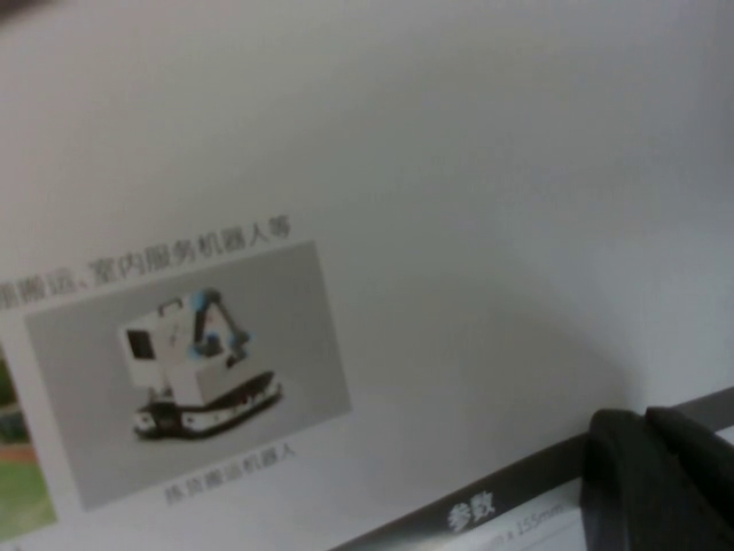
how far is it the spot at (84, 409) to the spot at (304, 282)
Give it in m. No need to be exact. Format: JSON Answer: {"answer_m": 0.03}
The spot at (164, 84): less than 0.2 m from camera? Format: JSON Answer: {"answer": true}
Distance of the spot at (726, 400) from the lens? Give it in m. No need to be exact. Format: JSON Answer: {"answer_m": 0.13}
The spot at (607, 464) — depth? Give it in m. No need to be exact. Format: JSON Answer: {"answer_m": 0.10}
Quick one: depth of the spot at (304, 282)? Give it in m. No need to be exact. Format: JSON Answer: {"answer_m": 0.10}
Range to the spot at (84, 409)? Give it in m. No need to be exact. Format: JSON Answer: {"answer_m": 0.09}
